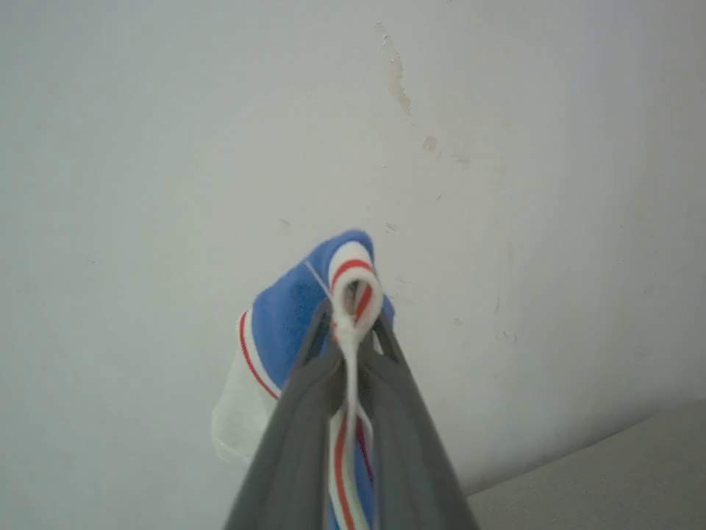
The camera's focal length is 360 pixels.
How far is point (363,58) away from point (123,202)? Answer in inches. Leave out the unit. 10.7
From the viewpoint of this shot, is point (363,58) under 10 inches away? no
Can you tell if point (601,470) is more than 10 inches away from the camera? yes
Give me the depth of point (585,125). Answer in inches. Leave out the unit. 17.3
Estimate depth: point (51,344). Answer in inches. Leave out the unit. 15.0
What's the distance to point (123,202) from the camera position? Answer in inches. Leave out the unit. 13.8
Determine the distance from point (585,125) to point (393,141). Answer in inches. Leave out the unit. 10.1
Checking: how far is point (95,404) from my camera right now? Answer in inches. Leave out the unit. 16.5
